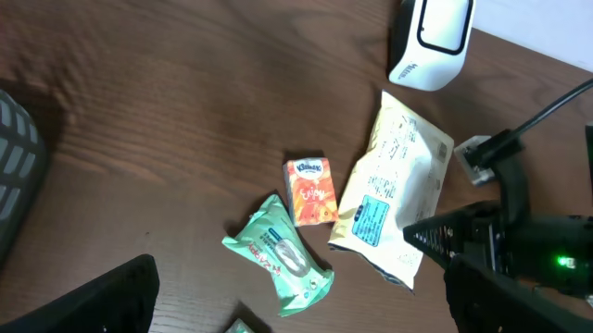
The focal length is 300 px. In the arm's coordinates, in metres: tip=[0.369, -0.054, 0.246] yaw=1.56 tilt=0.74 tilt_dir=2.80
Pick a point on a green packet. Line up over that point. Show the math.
Green packet: at (266, 243)
Going straight down, the gripper lands at: (233, 248)
Error right in the picture: about 0.033 m
Error up in the picture: about 0.005 m
Picture right, in the arm's axes = (cos(yaw), sin(yaw)) = (cos(1.56), sin(1.56)) = (0.011, 1.000)
Picture up, in the arm's axes = (-sin(yaw), cos(yaw)) = (-1.000, 0.011)
Move = error right * picture right + error up * picture up = 0.033 * (0.011, 1.000) + 0.005 * (-1.000, 0.011) = (-0.005, 0.033) m
New position = tip + move = (0.369, -0.054) + (-0.005, 0.033) = (0.364, -0.021) m
Distance to move = sqrt((-0.005)^2 + 0.033^2) = 0.033 m
Lined up before the move (within 0.02 m)? 0.033 >= 0.02, so no
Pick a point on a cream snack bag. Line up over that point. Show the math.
Cream snack bag: at (392, 192)
Going straight down, the gripper lands at: (233, 248)
Error right in the picture: about 0.187 m
Error up in the picture: about 0.066 m
Picture right, in the arm's axes = (cos(yaw), sin(yaw)) = (cos(1.56), sin(1.56)) = (0.011, 1.000)
Picture up, in the arm's axes = (-sin(yaw), cos(yaw)) = (-1.000, 0.011)
Move = error right * picture right + error up * picture up = 0.187 * (0.011, 1.000) + 0.066 * (-1.000, 0.011) = (-0.064, 0.188) m
New position = tip + move = (0.369, -0.054) + (-0.064, 0.188) = (0.305, 0.134) m
Distance to move = sqrt((-0.064)^2 + 0.188^2) = 0.199 m
Lined up before the move (within 0.02 m)? 0.199 >= 0.02, so no
